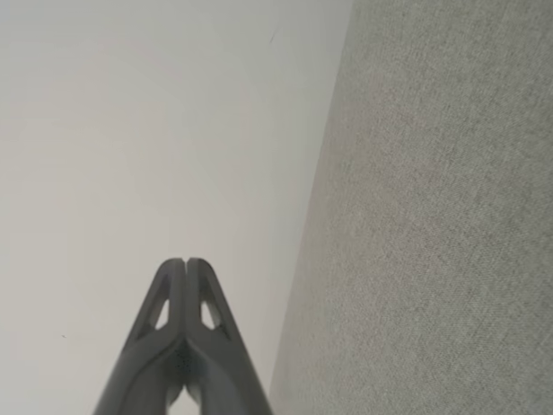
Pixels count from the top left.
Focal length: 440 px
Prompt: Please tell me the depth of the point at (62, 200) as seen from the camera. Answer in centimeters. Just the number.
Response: 49.6

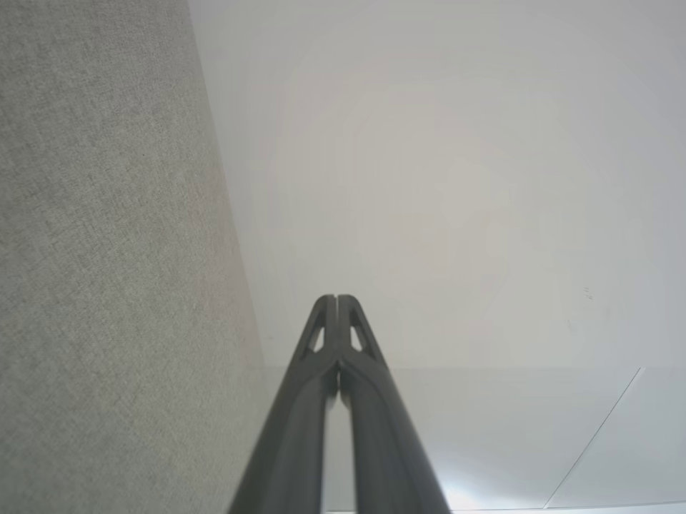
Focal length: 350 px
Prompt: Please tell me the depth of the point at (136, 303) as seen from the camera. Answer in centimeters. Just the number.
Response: 20.4

